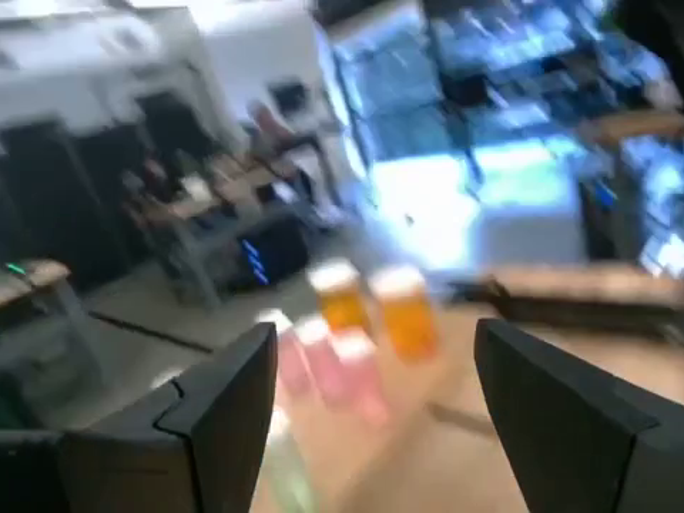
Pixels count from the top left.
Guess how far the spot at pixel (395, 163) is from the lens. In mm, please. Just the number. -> 4757
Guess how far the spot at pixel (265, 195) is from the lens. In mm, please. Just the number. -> 3917
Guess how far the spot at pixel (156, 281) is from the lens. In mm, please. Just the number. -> 4412
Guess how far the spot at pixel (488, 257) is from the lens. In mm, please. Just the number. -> 2818
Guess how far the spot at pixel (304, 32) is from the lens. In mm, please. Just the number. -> 4924
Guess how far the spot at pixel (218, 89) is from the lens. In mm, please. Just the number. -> 4467
